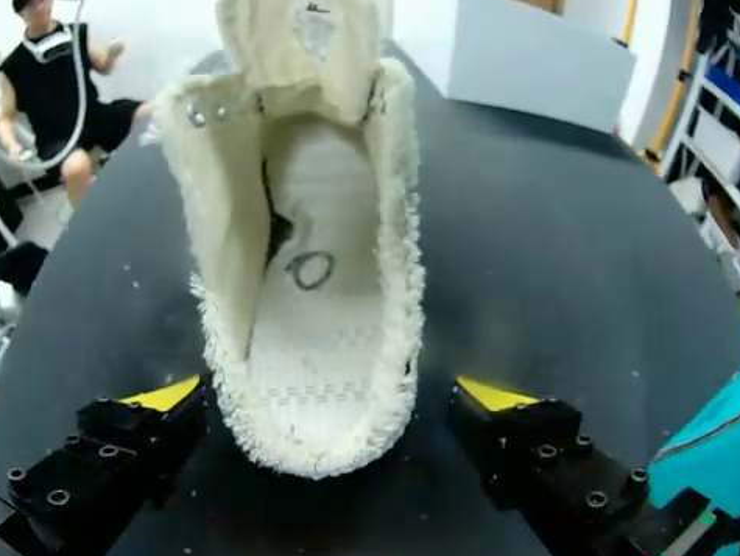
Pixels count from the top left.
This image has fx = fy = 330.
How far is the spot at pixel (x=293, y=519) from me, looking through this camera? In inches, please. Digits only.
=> 3.9
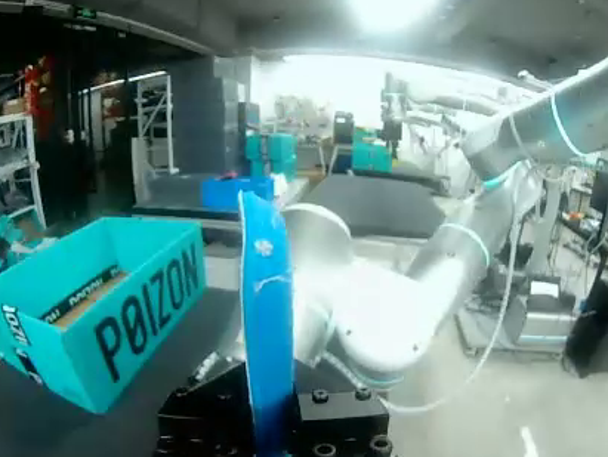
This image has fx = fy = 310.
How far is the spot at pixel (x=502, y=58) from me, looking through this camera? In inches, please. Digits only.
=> 159.4
